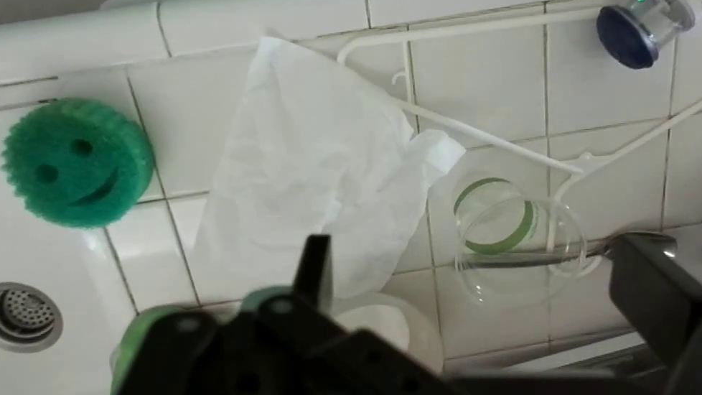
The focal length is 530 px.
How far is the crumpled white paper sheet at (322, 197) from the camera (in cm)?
46.4
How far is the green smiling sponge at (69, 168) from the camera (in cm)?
39.8
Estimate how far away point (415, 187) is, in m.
0.467
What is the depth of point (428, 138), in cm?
45.2
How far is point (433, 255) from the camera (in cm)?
49.6
